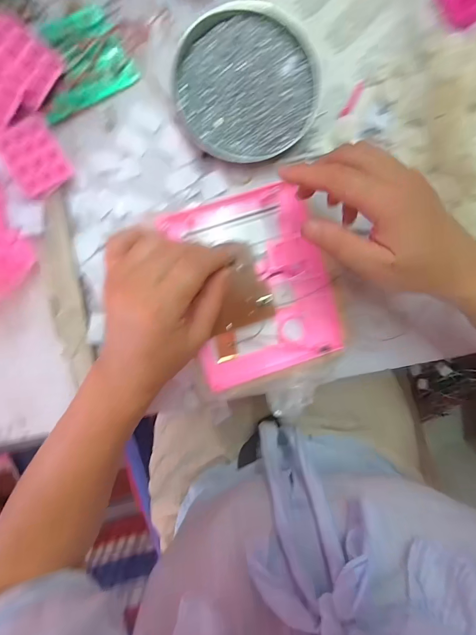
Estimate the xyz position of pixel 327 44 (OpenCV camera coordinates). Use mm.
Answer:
(89, -272, 335)

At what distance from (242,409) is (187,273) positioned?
24.9cm

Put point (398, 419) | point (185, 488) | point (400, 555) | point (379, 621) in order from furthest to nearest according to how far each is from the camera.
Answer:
point (398, 419), point (185, 488), point (400, 555), point (379, 621)

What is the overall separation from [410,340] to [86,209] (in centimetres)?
36.5

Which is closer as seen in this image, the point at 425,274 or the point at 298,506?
the point at 425,274

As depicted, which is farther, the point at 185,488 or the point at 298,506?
the point at 185,488

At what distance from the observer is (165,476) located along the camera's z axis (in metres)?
0.418

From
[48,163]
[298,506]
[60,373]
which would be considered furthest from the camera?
[60,373]

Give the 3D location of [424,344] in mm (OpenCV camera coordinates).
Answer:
(204, 30, 363)

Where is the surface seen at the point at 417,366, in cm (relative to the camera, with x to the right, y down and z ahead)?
(39.2, 10.9, 72.3)

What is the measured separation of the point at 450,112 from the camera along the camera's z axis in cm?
33.6

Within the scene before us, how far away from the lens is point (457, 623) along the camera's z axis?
0.178m

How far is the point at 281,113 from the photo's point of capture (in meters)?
0.319

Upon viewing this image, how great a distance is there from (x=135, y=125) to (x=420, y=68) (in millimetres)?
289

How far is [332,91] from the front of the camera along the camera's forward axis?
1.104 feet

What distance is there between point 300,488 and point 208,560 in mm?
94

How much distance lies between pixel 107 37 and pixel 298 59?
0.180 m

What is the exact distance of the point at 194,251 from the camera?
0.723 feet

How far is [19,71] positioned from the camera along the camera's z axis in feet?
0.938

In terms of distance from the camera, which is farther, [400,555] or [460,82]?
[460,82]

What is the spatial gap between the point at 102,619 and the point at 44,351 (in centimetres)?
22.7

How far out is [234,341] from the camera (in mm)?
307

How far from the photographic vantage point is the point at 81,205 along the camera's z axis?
32.0cm
